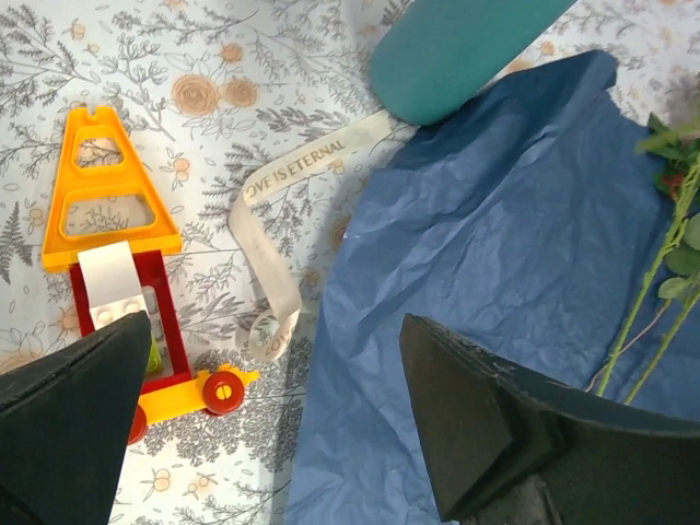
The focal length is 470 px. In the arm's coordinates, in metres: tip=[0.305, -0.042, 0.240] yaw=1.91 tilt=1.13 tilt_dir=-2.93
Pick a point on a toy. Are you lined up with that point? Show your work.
Toy: at (178, 394)
Where the gripper would land if lowered vertically: (201, 359)
Error right in the image ≈ -0.018 m
Error up in the image ≈ -0.025 m
Image right, in the arm's axes = (cos(yaw), sin(yaw)) = (cos(1.91), sin(1.91)) = (-0.333, 0.943)
Image up, in the arm's axes = (-sin(yaw), cos(yaw)) = (-0.943, -0.333)
Move = error right * image right + error up * image up = -0.018 * (-0.333, 0.943) + (-0.025) * (-0.943, -0.333) = (0.030, -0.009) m
New position = tip + move = (0.305, -0.042) + (0.030, -0.009) = (0.335, -0.051) m
Length of the move = sqrt(0.030^2 + (-0.009)^2) = 0.031 m
Lined up (within 0.02 m)? 0.031 >= 0.02, so no
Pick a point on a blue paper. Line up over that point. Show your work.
Blue paper: at (510, 221)
Where the gripper would land if lowered vertically: (201, 359)
Error right in the image ≈ 0.273 m
Error up in the image ≈ 0.128 m
Image right, in the arm's axes = (cos(yaw), sin(yaw)) = (cos(1.91), sin(1.91)) = (-0.333, 0.943)
Image up, in the arm's axes = (-sin(yaw), cos(yaw)) = (-0.943, -0.333)
Move = error right * image right + error up * image up = 0.273 * (-0.333, 0.943) + 0.128 * (-0.943, -0.333) = (-0.212, 0.215) m
New position = tip + move = (0.305, -0.042) + (-0.212, 0.215) = (0.093, 0.173) m
Length of the move = sqrt((-0.212)^2 + 0.215^2) = 0.302 m
Lined up before moving (within 0.02 m)? 0.302 >= 0.02, so no
